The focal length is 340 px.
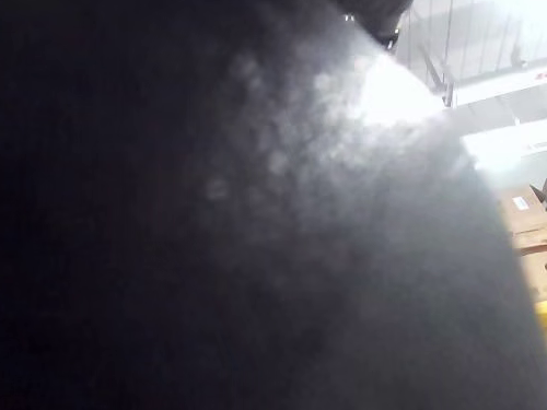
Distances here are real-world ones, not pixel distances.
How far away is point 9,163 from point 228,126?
4.6cm

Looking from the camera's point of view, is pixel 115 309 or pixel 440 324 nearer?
pixel 115 309

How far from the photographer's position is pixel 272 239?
0.081 meters

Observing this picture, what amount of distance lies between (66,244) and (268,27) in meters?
0.059

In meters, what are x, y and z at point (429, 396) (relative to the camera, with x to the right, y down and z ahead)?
(0.036, 0.045, 0.078)

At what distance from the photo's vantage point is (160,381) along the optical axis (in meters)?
0.062

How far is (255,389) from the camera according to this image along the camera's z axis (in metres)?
0.067

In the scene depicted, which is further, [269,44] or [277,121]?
[277,121]

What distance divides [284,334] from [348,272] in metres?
0.023

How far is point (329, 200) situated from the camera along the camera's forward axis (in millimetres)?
65

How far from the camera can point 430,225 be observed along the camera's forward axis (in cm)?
9.5

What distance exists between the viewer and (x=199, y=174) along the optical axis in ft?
0.262

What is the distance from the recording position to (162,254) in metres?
0.071

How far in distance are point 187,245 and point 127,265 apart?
1.3 centimetres

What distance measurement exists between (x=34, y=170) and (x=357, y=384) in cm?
8.1

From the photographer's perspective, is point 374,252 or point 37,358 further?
point 374,252

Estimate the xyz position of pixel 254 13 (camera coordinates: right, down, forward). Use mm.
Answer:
(-4, -38, 72)

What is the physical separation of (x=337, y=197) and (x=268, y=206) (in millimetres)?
23

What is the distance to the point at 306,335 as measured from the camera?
75 mm

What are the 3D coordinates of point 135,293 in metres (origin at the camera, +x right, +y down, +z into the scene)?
(-0.027, 0.018, 0.066)

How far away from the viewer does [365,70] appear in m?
0.081
